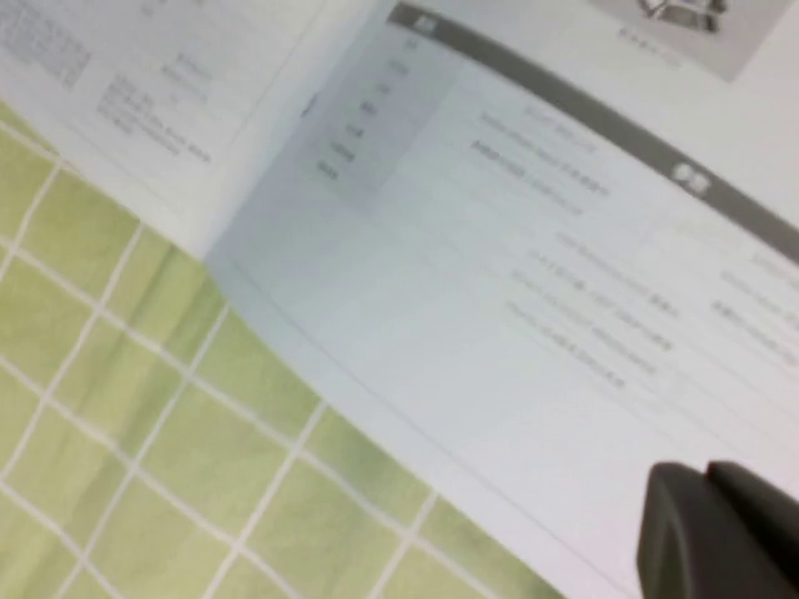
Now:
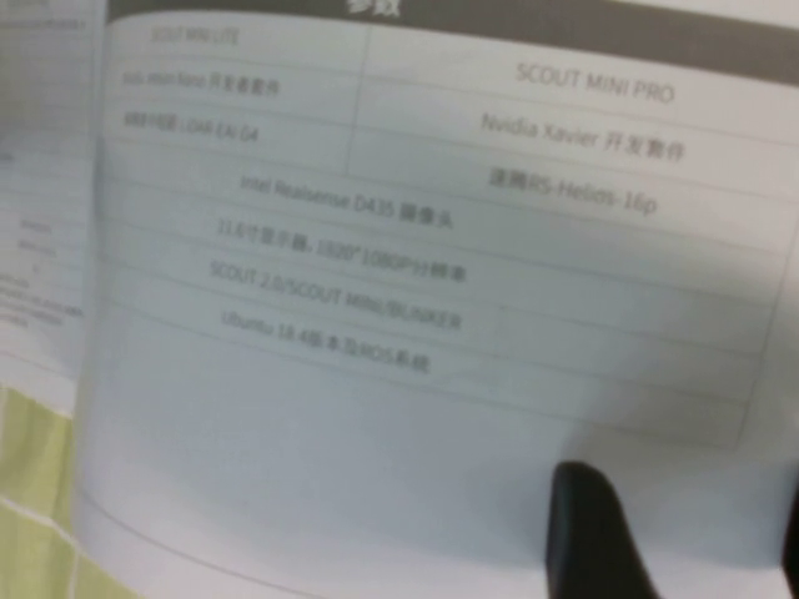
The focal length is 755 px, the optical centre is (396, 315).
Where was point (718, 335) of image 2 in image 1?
out of view
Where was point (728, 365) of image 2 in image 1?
out of view
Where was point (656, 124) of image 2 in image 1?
out of view
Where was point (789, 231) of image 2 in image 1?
out of view
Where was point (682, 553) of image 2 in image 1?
out of view
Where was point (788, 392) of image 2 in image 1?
out of view
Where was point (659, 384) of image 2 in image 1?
out of view
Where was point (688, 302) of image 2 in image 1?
out of view
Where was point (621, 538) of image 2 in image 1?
on the gripper
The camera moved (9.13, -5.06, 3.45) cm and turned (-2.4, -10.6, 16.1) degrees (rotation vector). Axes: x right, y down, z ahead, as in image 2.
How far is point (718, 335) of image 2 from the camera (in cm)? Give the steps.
Same point in image 1: out of view, so can't triangulate
Depth ≈ 12.4 cm
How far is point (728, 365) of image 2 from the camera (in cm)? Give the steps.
Same point in image 1: out of view, so can't triangulate
Depth ≈ 12.5 cm
